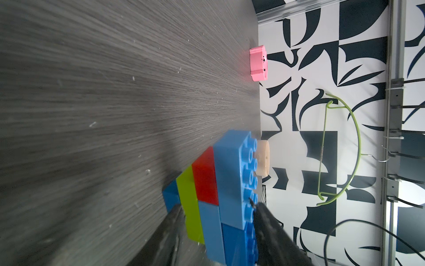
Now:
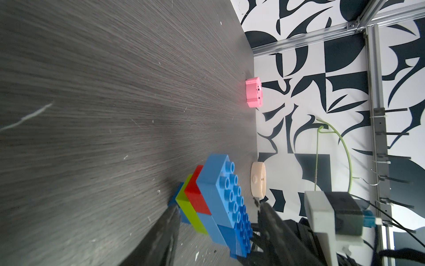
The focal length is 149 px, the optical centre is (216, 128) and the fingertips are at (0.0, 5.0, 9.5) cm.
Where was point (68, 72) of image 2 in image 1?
out of view
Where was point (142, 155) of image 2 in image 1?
[120, 123]
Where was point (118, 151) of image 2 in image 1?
[79, 115]
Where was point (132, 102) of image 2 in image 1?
[97, 44]
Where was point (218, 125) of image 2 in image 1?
[220, 96]
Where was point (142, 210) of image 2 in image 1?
[126, 194]
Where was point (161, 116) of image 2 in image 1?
[146, 73]
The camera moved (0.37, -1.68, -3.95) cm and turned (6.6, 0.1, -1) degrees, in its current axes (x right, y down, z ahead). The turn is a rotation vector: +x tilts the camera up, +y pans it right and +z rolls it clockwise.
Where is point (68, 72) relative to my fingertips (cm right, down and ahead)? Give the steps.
In image 1: out of view, so can't triangulate
Depth by eye ~ 9.7 cm
Right of the camera ~ -9.7 cm
Down from the camera ~ -3.4 cm
Offset = (right, down, depth) - fingertips = (-9.7, -3.4, 9.7) - (0.0, 5.0, 9.5) = (-9.7, -8.4, 0.2) cm
Is that point where the fingertips would close? no
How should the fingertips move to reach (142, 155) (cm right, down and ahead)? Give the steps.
In image 1: (120, 123)
Lens distortion: small
Without the rotation = (120, 123) rotated by (-6.6, -0.1, 1) degrees = (119, 139)
Parallax in x = 119 - 142 = -23 px
Pixels from centre = 119 - 216 = -97 px
Depth = (focal length * move right - pixels from centre * move ahead) / parallax = (149 * 0.37 - (-97) * (-3.95)) / (-23) = (55.13 - 383.15) / (-23) = -328.02 / (-23) = 14.3 cm
Right of the camera ~ -7.1 cm
Down from the camera ~ 2.4 cm
Offset = (right, down, depth) - fingertips = (-7.1, 2.4, 14.3) - (0.0, 5.0, 9.5) = (-7.1, -2.6, 4.8) cm
Is that point where the fingertips would close? no
